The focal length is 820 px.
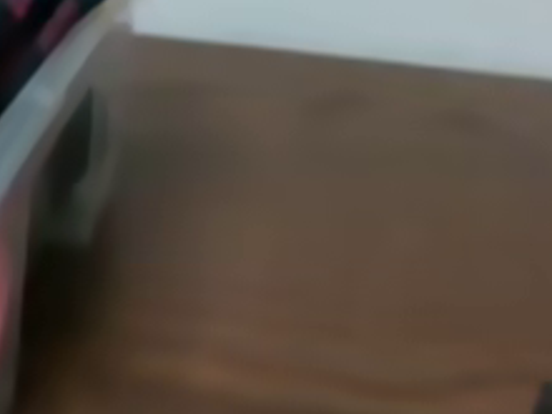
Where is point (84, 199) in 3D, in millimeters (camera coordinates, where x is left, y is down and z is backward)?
(95, -4, -395)

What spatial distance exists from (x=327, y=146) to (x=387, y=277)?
12.2 centimetres

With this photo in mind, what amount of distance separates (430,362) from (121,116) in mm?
245

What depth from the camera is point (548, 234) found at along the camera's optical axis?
456 mm

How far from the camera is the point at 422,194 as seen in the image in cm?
47.3

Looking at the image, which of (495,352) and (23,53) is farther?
(495,352)

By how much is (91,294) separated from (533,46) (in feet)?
1.276

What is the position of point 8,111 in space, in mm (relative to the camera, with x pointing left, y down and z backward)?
(75, -27, -220)

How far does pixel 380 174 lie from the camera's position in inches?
19.12

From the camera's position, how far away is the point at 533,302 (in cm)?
40.8

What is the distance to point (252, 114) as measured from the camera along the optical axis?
0.529 m

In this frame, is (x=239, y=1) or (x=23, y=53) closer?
(x=23, y=53)

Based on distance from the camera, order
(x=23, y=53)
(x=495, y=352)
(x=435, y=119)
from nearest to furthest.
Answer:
1. (x=23, y=53)
2. (x=495, y=352)
3. (x=435, y=119)

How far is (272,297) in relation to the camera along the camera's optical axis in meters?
0.385

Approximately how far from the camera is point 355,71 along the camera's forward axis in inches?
23.67

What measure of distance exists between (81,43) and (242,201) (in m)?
0.194

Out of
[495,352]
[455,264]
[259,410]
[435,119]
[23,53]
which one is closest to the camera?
[23,53]

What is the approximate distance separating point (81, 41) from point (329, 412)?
0.173m

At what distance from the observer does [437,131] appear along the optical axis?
0.538m

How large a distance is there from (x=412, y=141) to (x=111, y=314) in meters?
0.241

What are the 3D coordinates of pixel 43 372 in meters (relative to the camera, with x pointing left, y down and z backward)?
(0.094, 0.068, -0.325)

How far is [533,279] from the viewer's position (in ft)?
1.388

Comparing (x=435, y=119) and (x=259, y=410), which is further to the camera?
(x=435, y=119)
